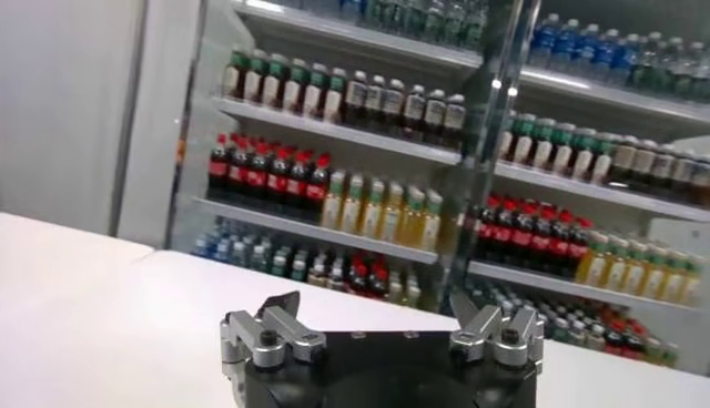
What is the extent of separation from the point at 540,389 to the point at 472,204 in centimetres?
80.1

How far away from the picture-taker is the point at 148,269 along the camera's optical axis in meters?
0.509

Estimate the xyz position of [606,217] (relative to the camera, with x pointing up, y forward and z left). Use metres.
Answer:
(-0.036, 1.640, -1.135)

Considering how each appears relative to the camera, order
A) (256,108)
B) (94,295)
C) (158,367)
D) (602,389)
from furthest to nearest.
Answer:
1. (256,108)
2. (602,389)
3. (94,295)
4. (158,367)

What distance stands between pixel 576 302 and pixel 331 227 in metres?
1.091

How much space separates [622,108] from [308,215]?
1222 millimetres

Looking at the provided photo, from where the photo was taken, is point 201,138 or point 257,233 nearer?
point 201,138

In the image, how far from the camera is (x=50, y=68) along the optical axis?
6.067 ft

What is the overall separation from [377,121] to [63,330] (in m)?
1.109

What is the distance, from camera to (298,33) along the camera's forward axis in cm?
135.2

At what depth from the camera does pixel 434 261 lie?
1.297 metres

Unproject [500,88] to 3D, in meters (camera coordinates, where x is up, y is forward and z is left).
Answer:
(0.386, 1.156, -0.462)

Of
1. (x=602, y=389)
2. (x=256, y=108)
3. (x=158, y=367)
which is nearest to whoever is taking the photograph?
(x=158, y=367)

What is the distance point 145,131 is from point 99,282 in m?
1.718

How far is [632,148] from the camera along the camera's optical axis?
1.293m

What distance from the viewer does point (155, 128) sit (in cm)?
189.3

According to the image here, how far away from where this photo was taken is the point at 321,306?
52.8 centimetres

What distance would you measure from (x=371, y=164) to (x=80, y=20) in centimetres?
163.5

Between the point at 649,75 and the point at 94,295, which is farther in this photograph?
the point at 649,75

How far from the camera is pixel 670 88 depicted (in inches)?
51.17

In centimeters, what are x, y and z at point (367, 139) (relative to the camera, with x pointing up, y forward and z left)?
(24.2, 125.4, -4.3)

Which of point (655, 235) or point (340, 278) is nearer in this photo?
point (340, 278)

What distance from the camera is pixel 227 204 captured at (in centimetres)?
129.7
